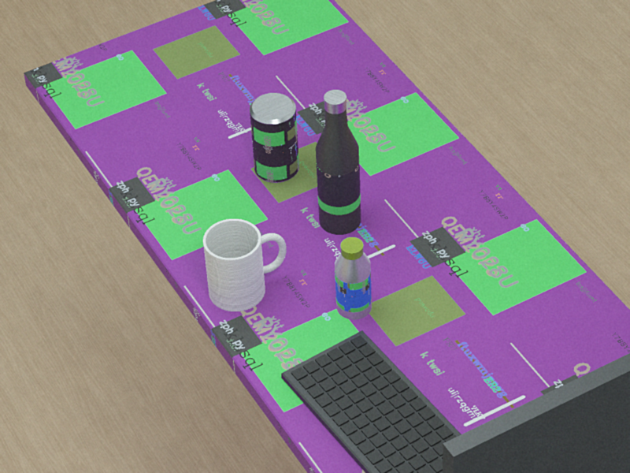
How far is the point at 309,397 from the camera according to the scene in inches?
98.54

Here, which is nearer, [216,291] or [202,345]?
[216,291]

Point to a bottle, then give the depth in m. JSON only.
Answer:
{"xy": [338, 169], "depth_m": 2.642}

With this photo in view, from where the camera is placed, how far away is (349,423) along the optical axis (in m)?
2.47

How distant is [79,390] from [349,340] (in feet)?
3.45

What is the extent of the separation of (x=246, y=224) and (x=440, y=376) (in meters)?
0.33

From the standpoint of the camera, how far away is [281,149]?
276.2 centimetres

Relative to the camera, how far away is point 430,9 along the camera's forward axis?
4.24 meters

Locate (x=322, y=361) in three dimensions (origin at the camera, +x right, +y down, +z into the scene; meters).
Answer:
(0.010, 0.164, 2.542)

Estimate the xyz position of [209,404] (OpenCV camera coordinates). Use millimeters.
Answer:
(-190, 300, 3466)

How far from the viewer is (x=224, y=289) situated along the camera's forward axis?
2.61 metres

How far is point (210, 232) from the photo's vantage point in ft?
8.56

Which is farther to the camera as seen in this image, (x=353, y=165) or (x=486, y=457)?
(x=353, y=165)

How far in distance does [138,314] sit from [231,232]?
1.03m

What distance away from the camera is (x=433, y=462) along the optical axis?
2.42 m

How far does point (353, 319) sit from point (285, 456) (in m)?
0.81

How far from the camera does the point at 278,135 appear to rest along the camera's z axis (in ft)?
8.99
